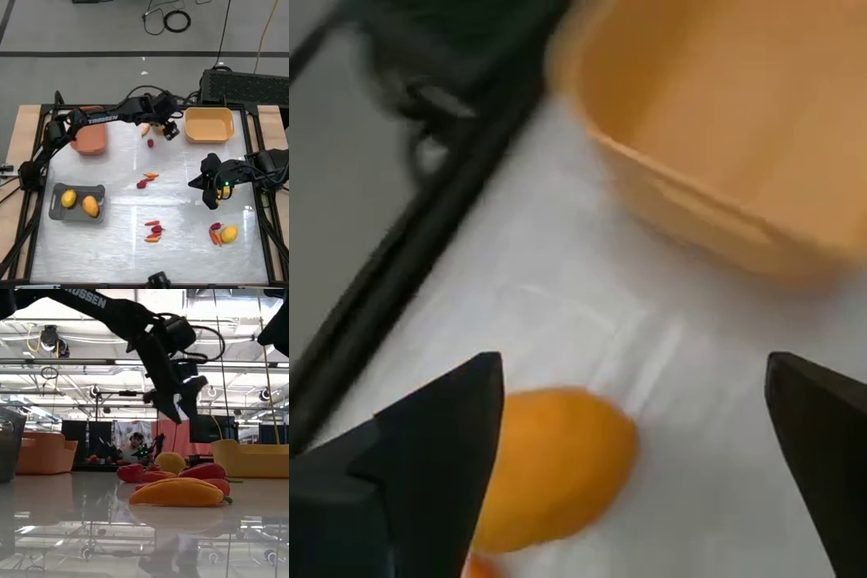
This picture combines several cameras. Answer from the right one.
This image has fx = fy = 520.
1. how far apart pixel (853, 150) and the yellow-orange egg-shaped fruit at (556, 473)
18.6 centimetres
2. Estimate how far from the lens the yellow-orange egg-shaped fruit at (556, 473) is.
16.0 centimetres
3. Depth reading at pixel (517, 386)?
22.0 centimetres
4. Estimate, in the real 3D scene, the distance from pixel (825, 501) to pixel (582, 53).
14.9 centimetres
